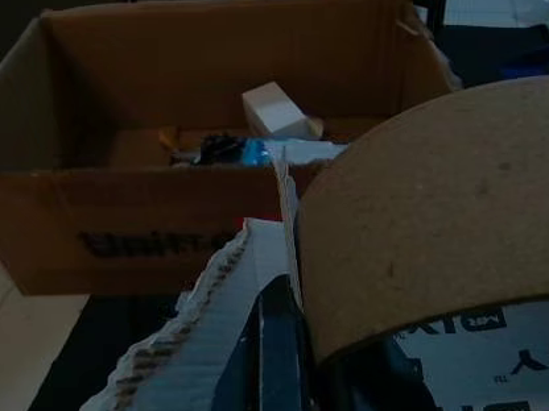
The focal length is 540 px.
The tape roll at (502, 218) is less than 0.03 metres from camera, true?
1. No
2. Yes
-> 1. No
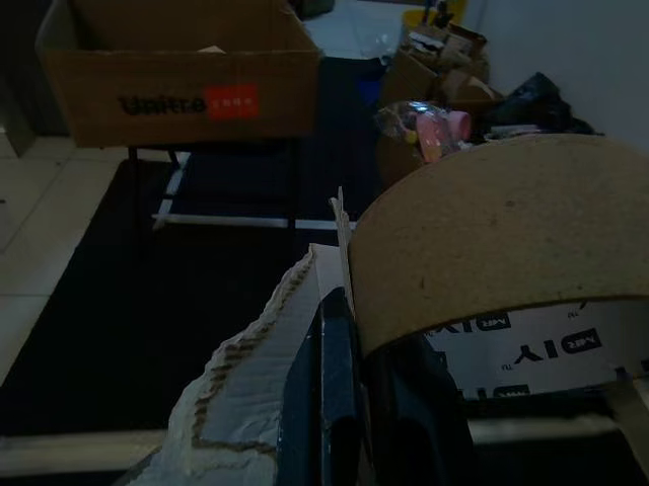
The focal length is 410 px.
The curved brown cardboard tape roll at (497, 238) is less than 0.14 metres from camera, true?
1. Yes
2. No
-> 1. Yes
